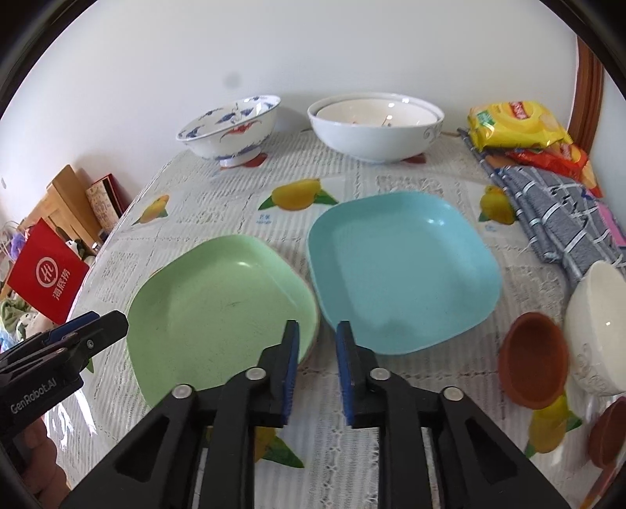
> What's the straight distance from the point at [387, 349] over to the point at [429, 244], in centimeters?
It comes to 10.2 centimeters.
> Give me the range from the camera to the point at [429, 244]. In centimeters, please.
It's about 19.8 centimeters away.
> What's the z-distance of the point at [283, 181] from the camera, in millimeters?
It's 293 millimeters away.
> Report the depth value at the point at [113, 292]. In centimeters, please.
Approximately 22.4 centimeters.
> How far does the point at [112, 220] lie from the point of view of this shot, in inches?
The depth is 21.9 inches.
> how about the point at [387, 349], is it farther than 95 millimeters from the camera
yes
